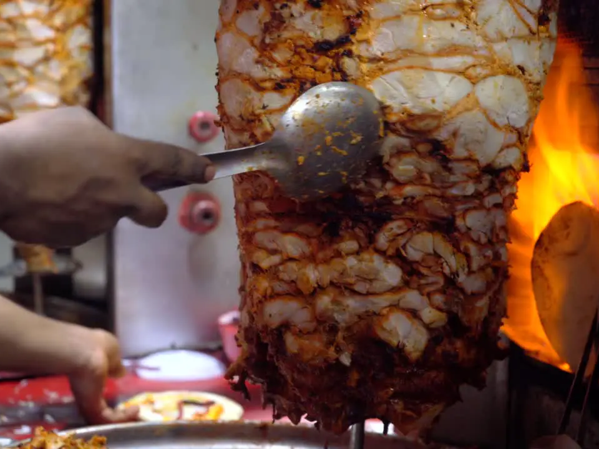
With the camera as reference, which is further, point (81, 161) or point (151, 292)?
point (151, 292)

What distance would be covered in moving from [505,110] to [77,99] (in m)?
1.53

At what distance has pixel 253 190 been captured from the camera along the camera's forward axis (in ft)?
2.77

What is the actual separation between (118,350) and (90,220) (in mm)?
1177

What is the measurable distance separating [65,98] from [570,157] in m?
1.45

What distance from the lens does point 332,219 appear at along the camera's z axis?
81 centimetres

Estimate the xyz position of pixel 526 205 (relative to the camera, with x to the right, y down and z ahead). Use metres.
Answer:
(0.31, -0.03, 1.07)

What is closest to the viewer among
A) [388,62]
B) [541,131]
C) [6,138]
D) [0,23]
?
[6,138]

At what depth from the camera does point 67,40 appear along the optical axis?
6.60 ft

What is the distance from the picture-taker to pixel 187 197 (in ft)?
7.15

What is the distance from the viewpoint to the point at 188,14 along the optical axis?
2125 mm

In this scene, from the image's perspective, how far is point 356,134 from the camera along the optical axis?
75 centimetres

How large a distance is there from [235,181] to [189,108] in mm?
1328

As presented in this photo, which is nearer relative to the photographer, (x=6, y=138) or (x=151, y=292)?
(x=6, y=138)

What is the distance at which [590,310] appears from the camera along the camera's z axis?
35.7 inches

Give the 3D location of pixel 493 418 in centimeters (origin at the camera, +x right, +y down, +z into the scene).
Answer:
(30, 30, 119)

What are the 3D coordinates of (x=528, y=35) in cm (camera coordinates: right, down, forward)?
(24, -20, 81)

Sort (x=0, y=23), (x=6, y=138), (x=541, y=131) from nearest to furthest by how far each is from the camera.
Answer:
(x=6, y=138) → (x=541, y=131) → (x=0, y=23)

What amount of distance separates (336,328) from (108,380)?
1315 mm

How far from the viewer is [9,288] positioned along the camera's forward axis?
3.01 metres

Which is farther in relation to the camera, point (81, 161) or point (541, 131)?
point (541, 131)

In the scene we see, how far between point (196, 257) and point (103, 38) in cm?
65

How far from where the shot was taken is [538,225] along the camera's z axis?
41.2 inches
